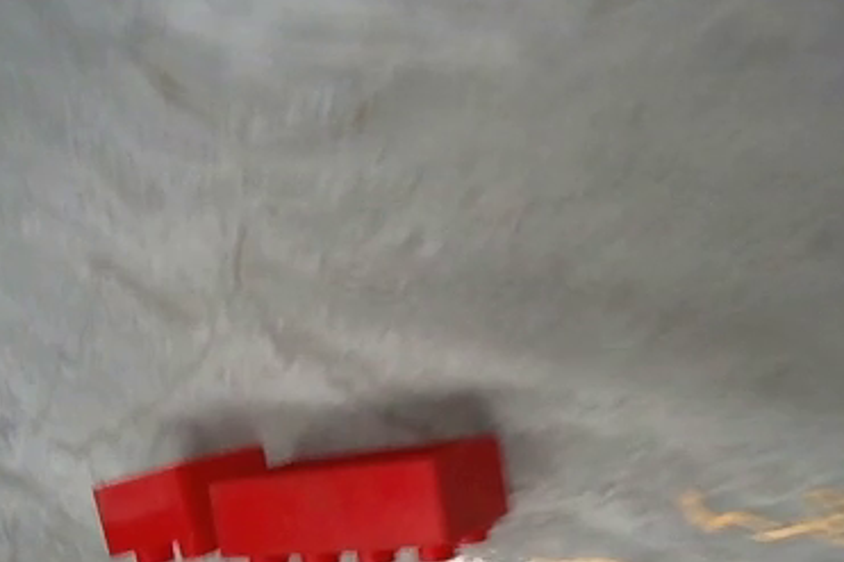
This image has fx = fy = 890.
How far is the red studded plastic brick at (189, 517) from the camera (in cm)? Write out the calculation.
Actual size ≈ 2.3 cm
Edges: (177, 466), (199, 556)
Size in pixels = √((199 − 177)² + (556 − 466)²) = 93 px
Distance from the camera = focal length × actual size / size in pixels = 890 × 2.3 / 93 = 22.0 cm
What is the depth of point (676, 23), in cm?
18.6
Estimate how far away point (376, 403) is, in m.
0.227
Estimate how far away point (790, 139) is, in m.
0.179
